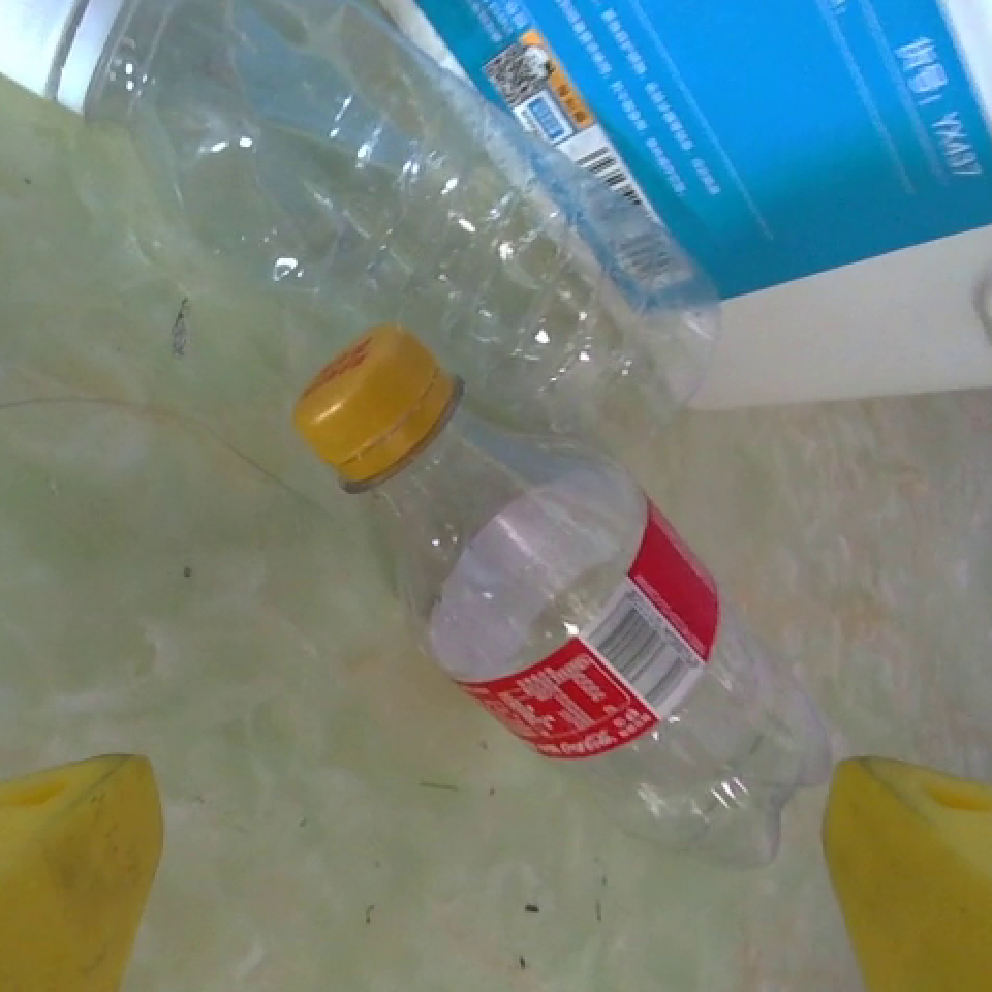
Scanning the image column by column from left to right, which do you reach first, the bottle near <556, 598> or the orange cap near <383, 397>?
Answer: the orange cap
Using the usual image convention with the origin at the top-left corner, which has a smaller row index: the bottle near <556, 598> or the orange cap near <383, 397>?
Answer: the orange cap
If this photo were cut into a left photo and a right photo, which one, right or left, would the white cap near <42, 42> mostly fit into?
Answer: left
Which horizontal direction in the image must a gripper holding the white cap near <42, 42> go to deliver it to the bottle near <556, 598>, left or right?
Answer: right
Calling sorted(objects, key=lambda o: o.y) on pixel coordinates with y pointing down, which is first, the bottle near <556, 598> or the orange cap near <383, 397>?
Answer: the orange cap
